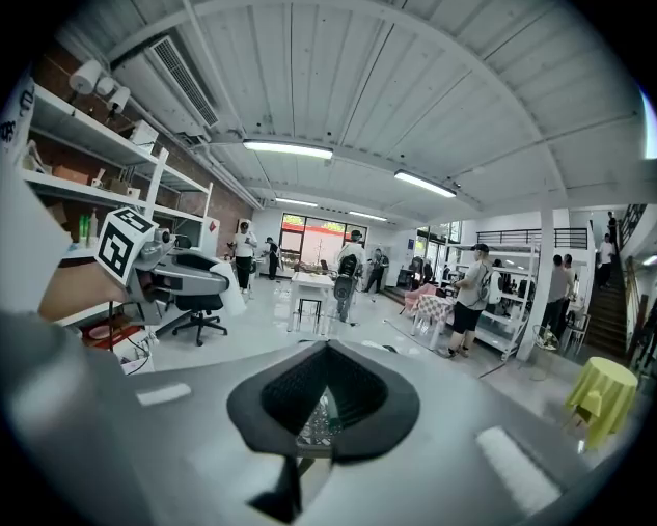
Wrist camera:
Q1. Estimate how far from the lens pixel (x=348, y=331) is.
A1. 242.4 cm

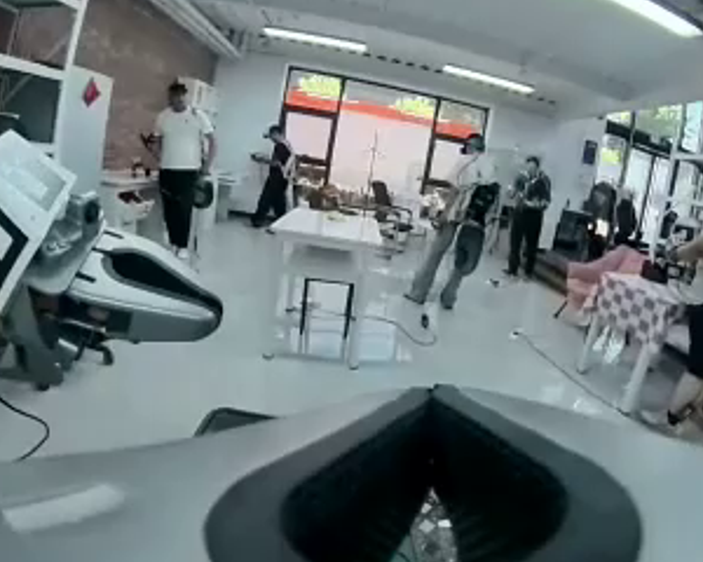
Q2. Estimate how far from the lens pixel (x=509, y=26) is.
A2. 261.5 cm

